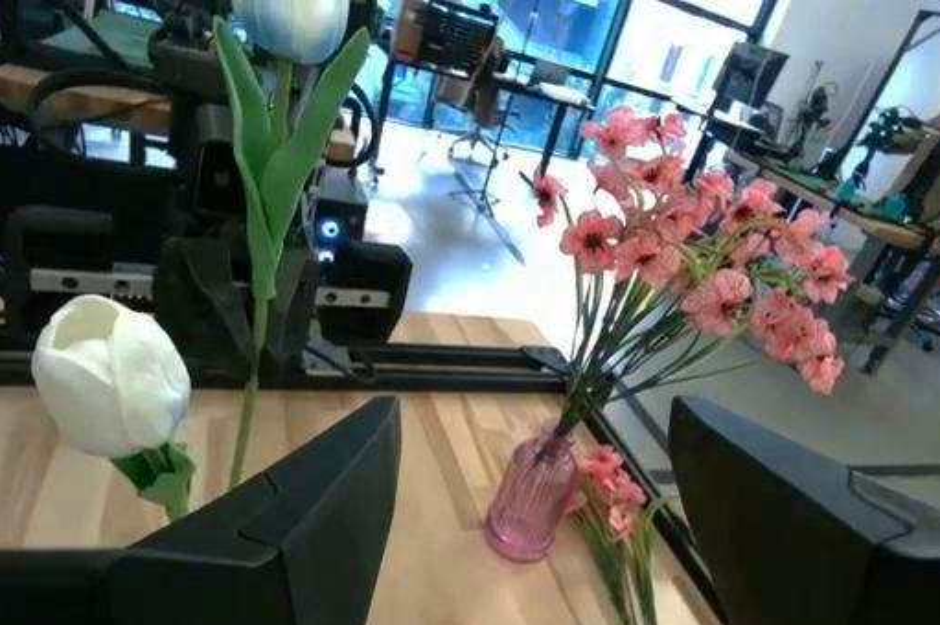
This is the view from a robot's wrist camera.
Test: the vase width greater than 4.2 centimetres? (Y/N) Y
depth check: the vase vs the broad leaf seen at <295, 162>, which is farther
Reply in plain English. Given the vase and the broad leaf seen at <295, 162>, the farther one from the lens is the vase.
